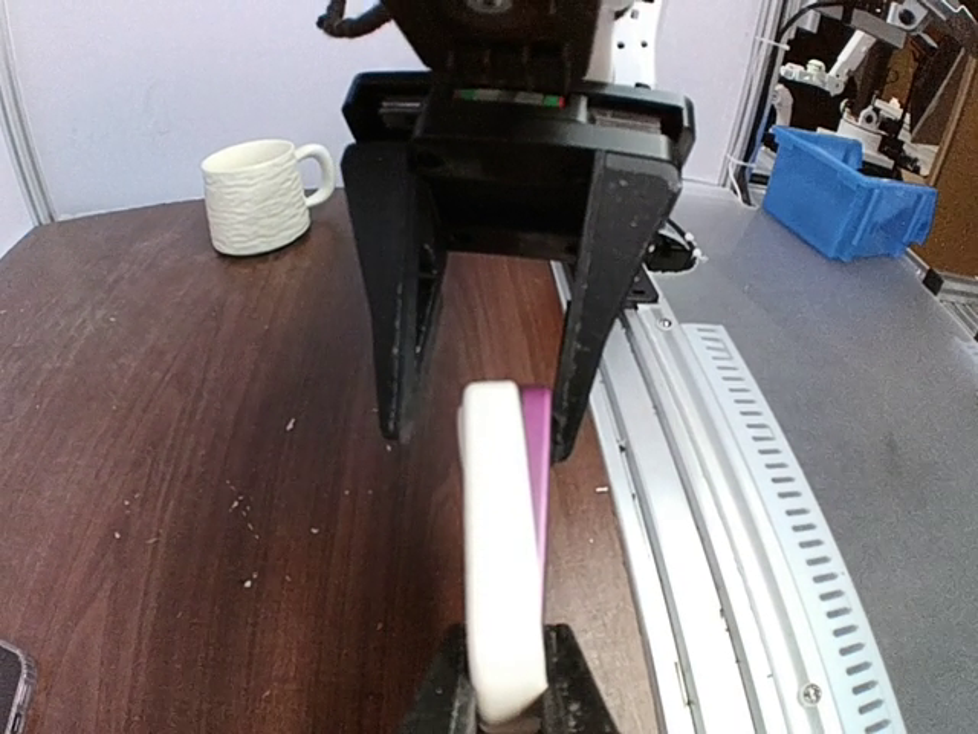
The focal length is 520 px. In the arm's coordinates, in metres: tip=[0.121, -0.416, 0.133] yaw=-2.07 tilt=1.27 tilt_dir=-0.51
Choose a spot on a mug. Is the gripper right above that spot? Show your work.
Mug: pixel (255, 199)
Where the gripper would land: (507, 649)
Offset right in the image ≈ -0.218 m
Offset up in the image ≈ 0.366 m
Image right, in the arm's axes = (cos(yaw), sin(yaw)) = (cos(-2.07), sin(-2.07)) = (-0.479, -0.878)
Image up, in the arm's axes = (-sin(yaw), cos(yaw)) = (0.878, -0.479)
Move = offset right × image right + offset up × image up = -0.218 × (-0.479, -0.878) + 0.366 × (0.878, -0.479) = (0.426, 0.016) m
Target = tip + move = (0.121, -0.416) + (0.426, 0.016) = (0.547, -0.400) m
Length of the move = √(0.426² + 0.016²) = 0.426 m
Lined up (within 0.02 m)? 0.426 ≥ 0.02, so no
